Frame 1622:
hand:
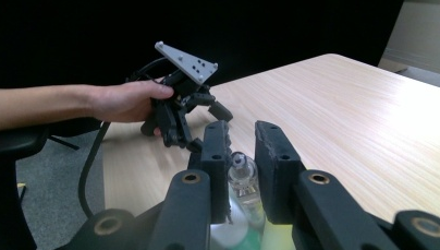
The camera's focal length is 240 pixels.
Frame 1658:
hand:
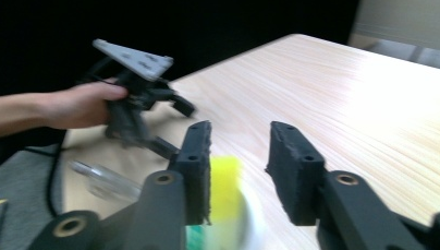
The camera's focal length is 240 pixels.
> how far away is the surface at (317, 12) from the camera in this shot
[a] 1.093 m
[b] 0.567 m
[a] 1.093 m
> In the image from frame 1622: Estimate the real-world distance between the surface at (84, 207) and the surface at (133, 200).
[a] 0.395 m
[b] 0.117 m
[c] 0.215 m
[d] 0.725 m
[c] 0.215 m
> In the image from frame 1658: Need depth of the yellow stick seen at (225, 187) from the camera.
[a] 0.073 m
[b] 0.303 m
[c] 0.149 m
[c] 0.149 m
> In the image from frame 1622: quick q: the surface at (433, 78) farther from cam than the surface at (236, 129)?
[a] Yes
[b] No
[a] Yes
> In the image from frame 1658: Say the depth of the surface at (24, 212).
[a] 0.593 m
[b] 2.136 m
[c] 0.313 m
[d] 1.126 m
[d] 1.126 m
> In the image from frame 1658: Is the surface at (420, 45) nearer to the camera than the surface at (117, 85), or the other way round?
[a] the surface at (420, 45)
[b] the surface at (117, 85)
[b] the surface at (117, 85)
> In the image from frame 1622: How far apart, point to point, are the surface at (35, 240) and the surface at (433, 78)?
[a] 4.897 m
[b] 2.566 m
[b] 2.566 m
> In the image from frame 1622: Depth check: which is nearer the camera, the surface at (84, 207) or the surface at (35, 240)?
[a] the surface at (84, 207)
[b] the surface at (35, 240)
[a] the surface at (84, 207)
